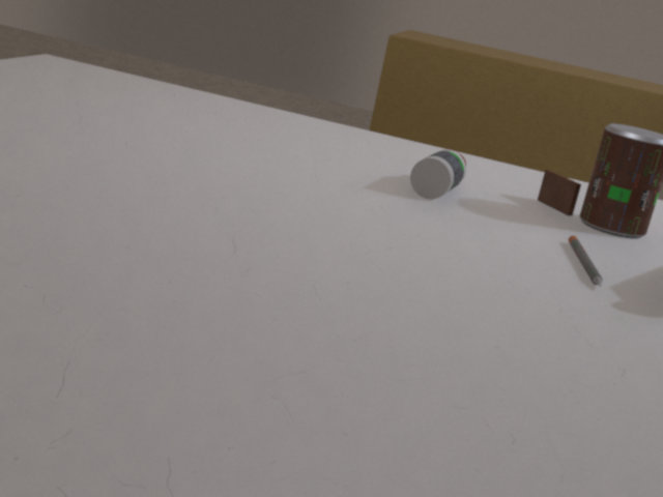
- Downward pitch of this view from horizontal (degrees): 17
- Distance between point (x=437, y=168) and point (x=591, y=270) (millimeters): 224
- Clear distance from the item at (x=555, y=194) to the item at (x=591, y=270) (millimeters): 122
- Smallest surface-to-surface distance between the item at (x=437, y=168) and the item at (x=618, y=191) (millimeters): 133
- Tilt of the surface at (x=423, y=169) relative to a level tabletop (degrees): 90
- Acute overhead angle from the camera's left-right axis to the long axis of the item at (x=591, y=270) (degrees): 86
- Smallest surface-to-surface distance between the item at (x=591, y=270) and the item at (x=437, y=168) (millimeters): 136
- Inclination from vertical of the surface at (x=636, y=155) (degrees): 0
